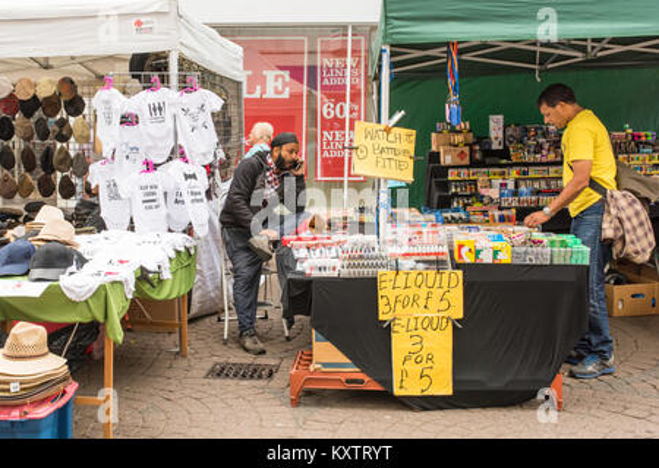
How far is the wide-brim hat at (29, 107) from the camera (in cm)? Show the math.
Endpoints: (32, 96), (32, 117)
Real size ~ 23.1 cm
Size in the image = 117 - 96 = 21 px
Focal length ~ 670 px
Distance = focal length * real size / size in the image = 670 * 23.1 / 21 = 737.0 cm
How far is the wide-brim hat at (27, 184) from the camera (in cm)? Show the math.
Endpoints: (25, 172), (25, 199)
Real size ~ 29.5 cm
Size in the image = 199 - 172 = 27 px
Distance = focal length * real size / size in the image = 670 * 29.5 / 27 = 732.0 cm
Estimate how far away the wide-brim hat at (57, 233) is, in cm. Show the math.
Endpoints: (31, 239), (78, 243)
Real size ~ 28.6 cm
Size in the image = sqrt((78 - 31)**2 + (243 - 239)**2) = 47 px
Distance = focal length * real size / size in the image = 670 * 28.6 / 47 = 407.7 cm
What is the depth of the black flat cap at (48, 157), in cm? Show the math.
Endpoints: (47, 145), (47, 174)
Real size ~ 31.9 cm
Size in the image = 174 - 145 = 29 px
Distance = focal length * real size / size in the image = 670 * 31.9 / 29 = 737.0 cm
